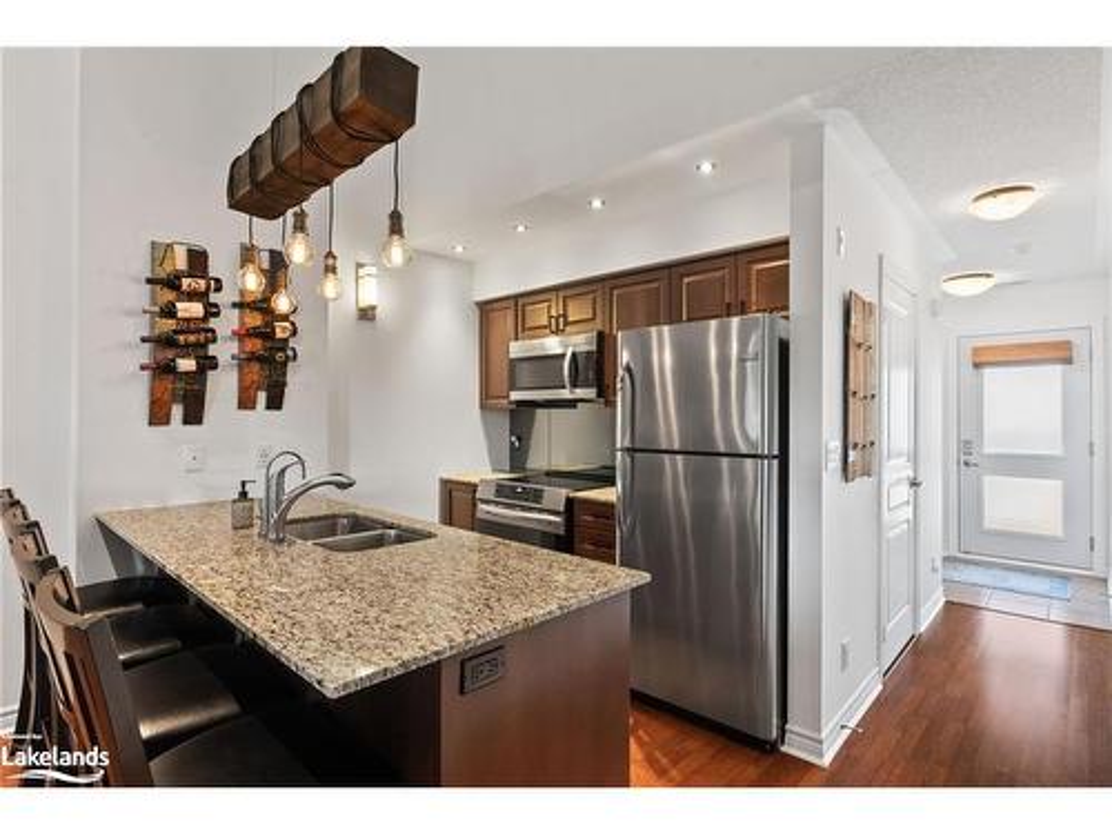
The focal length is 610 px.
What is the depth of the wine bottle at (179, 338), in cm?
255.2
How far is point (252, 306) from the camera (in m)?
2.793
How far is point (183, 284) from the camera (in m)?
2.543
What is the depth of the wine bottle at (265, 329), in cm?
281.3
